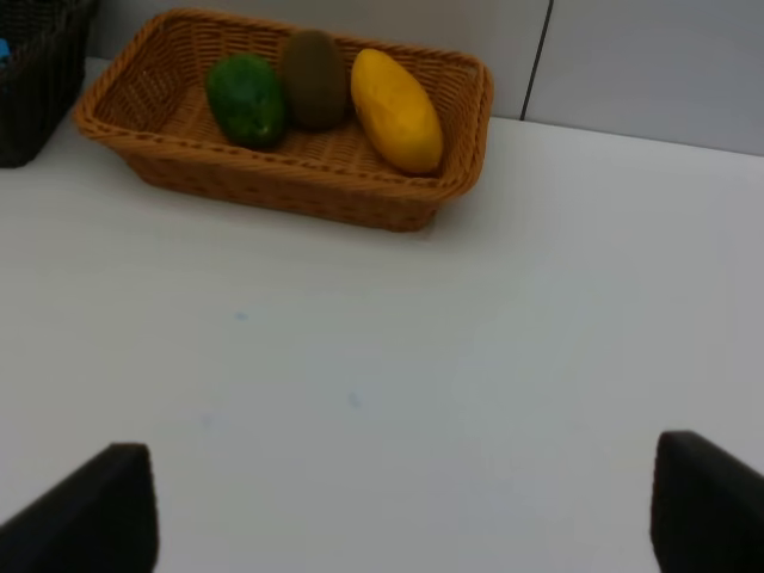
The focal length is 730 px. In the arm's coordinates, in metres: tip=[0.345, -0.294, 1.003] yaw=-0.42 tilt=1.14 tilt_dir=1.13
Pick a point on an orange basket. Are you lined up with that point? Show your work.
Orange basket: at (299, 198)
Where the gripper would land if lowered vertically: below the image
Gap right in the image ~ -0.039 m
Gap up in the image ~ 0.360 m
Image right, in the arm's axes = (cos(yaw), sin(yaw)) = (cos(-0.42), sin(-0.42)) = (0.913, -0.408)
Image up, in the arm's axes = (-sin(yaw), cos(yaw)) = (0.408, 0.913)
Move = gap right * image right + gap up * image up = -0.039 * (0.913, -0.408) + 0.360 * (0.408, 0.913) = (0.111, 0.345) m
Target = tip + move = (0.345, -0.294) + (0.111, 0.345) = (0.456, 0.051) m
Length of the move = sqrt(0.111**2 + 0.345**2) = 0.362 m
Lined up (within 0.02 m)? 0.362 >= 0.02, so no
